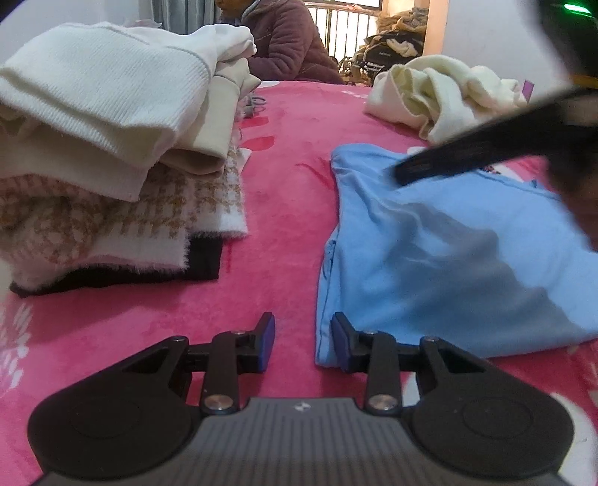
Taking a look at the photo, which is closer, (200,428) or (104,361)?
(200,428)

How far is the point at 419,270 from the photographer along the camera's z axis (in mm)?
184

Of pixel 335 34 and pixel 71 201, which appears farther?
pixel 335 34

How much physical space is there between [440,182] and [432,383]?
0.924 feet

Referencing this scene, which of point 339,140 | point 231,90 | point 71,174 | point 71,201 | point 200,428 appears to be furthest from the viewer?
point 339,140

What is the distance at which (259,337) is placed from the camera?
0.346ft

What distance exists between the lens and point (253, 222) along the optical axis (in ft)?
0.75

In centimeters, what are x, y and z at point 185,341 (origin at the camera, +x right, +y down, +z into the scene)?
(-4.2, 3.0, 9.2)

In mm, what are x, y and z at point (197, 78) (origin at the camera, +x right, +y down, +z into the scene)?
(-54, -92, 115)

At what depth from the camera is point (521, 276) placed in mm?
177

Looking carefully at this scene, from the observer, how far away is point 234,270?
0.628ft

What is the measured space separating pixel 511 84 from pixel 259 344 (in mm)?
730

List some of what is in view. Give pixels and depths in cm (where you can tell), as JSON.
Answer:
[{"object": "blue shirt", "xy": [448, 254], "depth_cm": 19.5}, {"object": "barred window", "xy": [336, 22]}, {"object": "maroon padded jacket", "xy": [287, 40], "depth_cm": 78.1}, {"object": "crumpled cream garment", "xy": [444, 97], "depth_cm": 35.3}]

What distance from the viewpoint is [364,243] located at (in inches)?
8.01

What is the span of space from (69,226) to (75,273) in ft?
0.17

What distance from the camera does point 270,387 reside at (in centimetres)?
13.6

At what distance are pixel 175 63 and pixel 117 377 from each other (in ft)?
0.46

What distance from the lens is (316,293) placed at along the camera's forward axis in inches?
7.18
